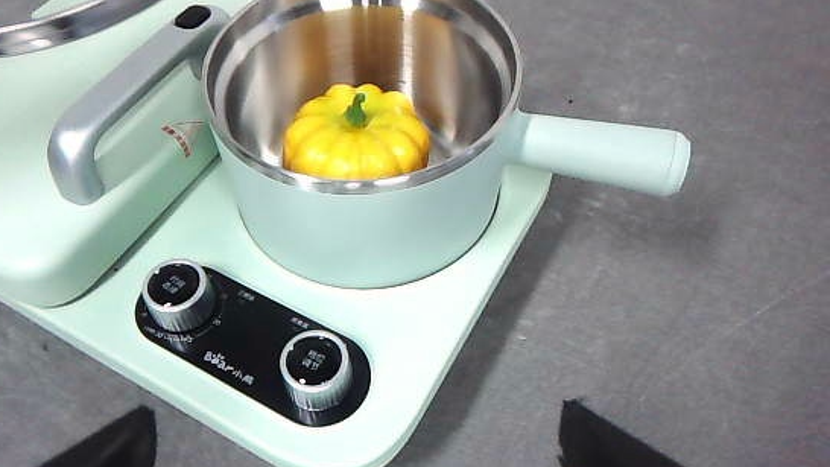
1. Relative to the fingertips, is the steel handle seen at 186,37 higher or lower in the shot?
higher
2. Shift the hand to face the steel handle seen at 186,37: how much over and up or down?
9.4 centimetres left and 5.1 centimetres up
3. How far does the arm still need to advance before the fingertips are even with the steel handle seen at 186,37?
approximately 29.5 centimetres
